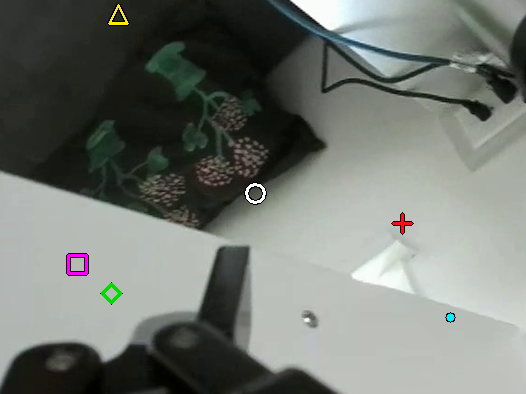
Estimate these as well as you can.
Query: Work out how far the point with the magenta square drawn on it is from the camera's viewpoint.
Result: 263 millimetres
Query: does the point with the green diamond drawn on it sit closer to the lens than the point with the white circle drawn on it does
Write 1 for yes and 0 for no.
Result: 1
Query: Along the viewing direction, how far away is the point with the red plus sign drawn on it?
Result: 1014 millimetres
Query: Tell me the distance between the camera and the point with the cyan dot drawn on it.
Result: 414 millimetres
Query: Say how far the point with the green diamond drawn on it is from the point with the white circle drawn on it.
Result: 1024 millimetres
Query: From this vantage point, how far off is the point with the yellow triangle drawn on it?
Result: 1203 millimetres
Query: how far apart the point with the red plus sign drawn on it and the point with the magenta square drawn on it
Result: 802 millimetres
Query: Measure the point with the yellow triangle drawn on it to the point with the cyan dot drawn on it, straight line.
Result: 954 millimetres
